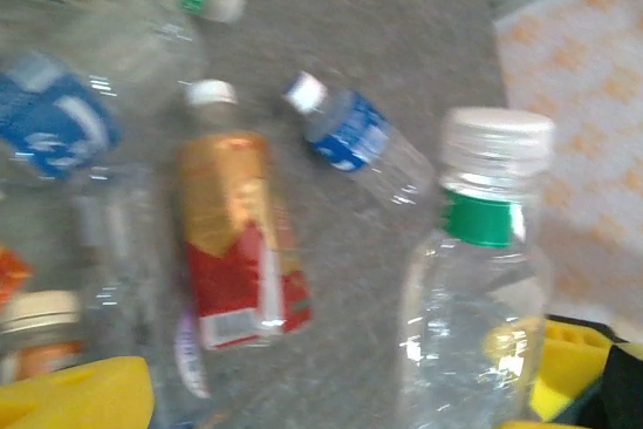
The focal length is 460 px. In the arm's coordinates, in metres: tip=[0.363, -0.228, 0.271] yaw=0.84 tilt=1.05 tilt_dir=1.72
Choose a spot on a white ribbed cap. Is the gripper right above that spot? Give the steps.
White ribbed cap: at (490, 142)
Spot straight below the gripper: (66, 347)
Error right in the image ≈ 0.065 m
Error up in the image ≈ 0.070 m
Image right, in the arm's axes = (cos(yaw), sin(yaw)) = (cos(0.84), sin(0.84)) = (0.667, 0.745)
Image up, in the arm's axes = (-sin(yaw), cos(yaw)) = (-0.745, 0.667)
Move = error right × image right + error up × image up = 0.065 × (0.667, 0.745) + 0.070 × (-0.745, 0.667) = (-0.009, 0.095) m
Target = tip + move = (0.363, -0.228) + (-0.009, 0.095) = (0.354, -0.133) m
Distance to move = √((-0.009)² + 0.095²) = 0.095 m
Lined up (within 0.02 m)? 0.095 ≥ 0.02, so no
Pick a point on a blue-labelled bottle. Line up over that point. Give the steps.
Blue-labelled bottle: at (347, 130)
Spot straight below the gripper: (66, 347)
Error right in the image ≈ 0.179 m
Error up in the image ≈ 0.174 m
Image right, in the arm's axes = (cos(yaw), sin(yaw)) = (cos(0.84), sin(0.84)) = (0.667, 0.745)
Image up, in the arm's axes = (-sin(yaw), cos(yaw)) = (-0.745, 0.667)
Move = error right × image right + error up × image up = 0.179 × (0.667, 0.745) + 0.174 × (-0.745, 0.667) = (-0.010, 0.249) m
Target = tip + move = (0.363, -0.228) + (-0.010, 0.249) = (0.353, 0.021) m
Distance to move = √((-0.010)² + 0.249²) = 0.249 m
Lined up before moving (within 0.02 m)? 0.249 ≥ 0.02, so no
